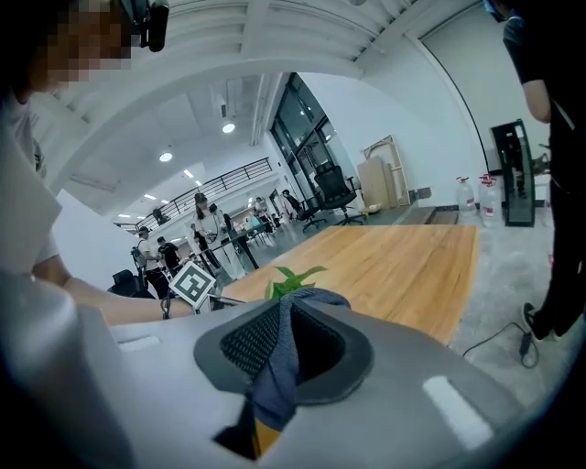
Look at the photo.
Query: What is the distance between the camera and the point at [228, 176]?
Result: Estimated at 622.4 centimeters.
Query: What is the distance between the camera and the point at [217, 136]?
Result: Estimated at 543.9 centimeters.
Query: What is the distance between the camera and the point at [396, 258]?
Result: Estimated at 42.2 centimeters.
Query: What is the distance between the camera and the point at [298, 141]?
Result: Estimated at 464.3 centimeters.
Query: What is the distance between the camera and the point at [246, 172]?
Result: Estimated at 645.1 centimeters.
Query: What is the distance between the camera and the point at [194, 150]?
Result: Estimated at 524.1 centimeters.
